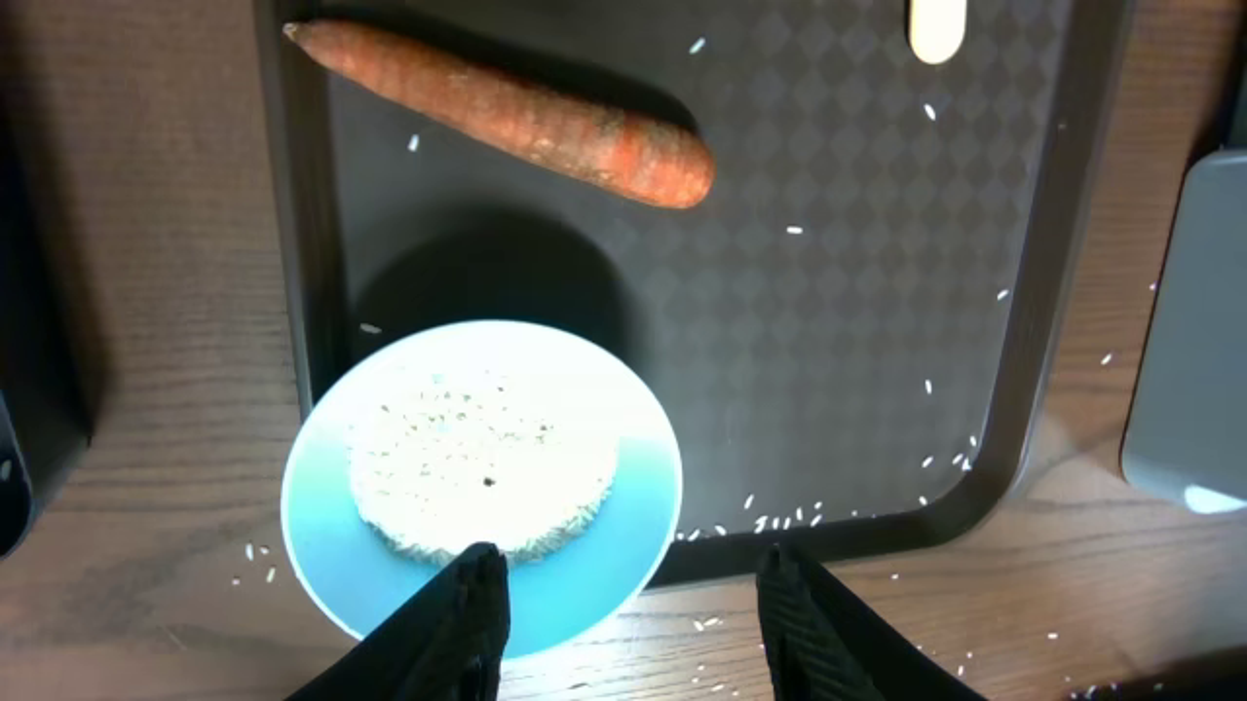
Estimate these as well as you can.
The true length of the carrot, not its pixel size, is 12.7 centimeters.
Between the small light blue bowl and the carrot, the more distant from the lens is the small light blue bowl.
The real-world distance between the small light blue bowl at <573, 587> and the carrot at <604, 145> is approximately 15.3 centimeters.
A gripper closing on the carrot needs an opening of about 2.1 centimeters.
